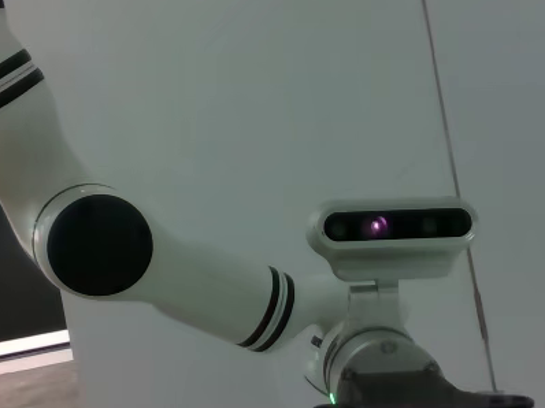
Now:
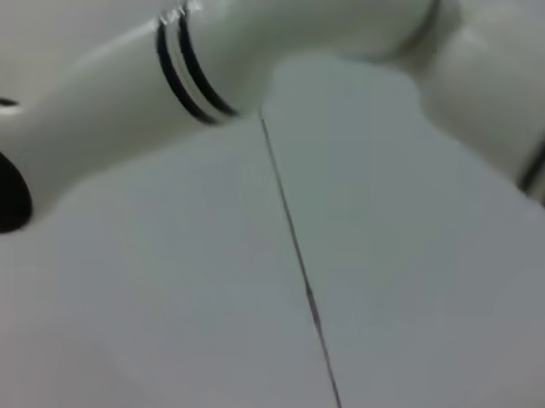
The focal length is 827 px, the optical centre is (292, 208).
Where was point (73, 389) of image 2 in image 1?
[229, 365]
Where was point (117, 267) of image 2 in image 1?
[281, 250]
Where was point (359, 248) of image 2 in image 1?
[536, 257]
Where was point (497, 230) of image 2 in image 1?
out of view
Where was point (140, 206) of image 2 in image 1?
[309, 190]
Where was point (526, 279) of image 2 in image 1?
out of view
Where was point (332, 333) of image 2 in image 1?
[497, 343]
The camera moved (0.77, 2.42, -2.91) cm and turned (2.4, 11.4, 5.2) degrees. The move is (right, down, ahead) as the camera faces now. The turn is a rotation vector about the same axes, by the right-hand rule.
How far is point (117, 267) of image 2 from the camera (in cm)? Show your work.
Same point in image 1: (281, 250)
Lens distortion: small
With the camera's turn undone = (281, 250) rotated by (-2.4, -11.4, -5.2) degrees = (119, 295)
Disparity in y = 295 − 267 = 28 px
Pixels from centre = 295 − 208 = 87 px
Depth = (focal length × move down − pixels from centre × move ahead) ÷ disparity = (827 × 2.42 − 87 × (-2.91)) ÷ 28 = (2001.34 − (-253.17)) ÷ 28 = 2254.51 ÷ 28 = 80.5 cm
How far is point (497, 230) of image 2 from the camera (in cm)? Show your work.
Same point in image 1: out of view, so can't triangulate
Estimated depth ≈ 84.6 cm
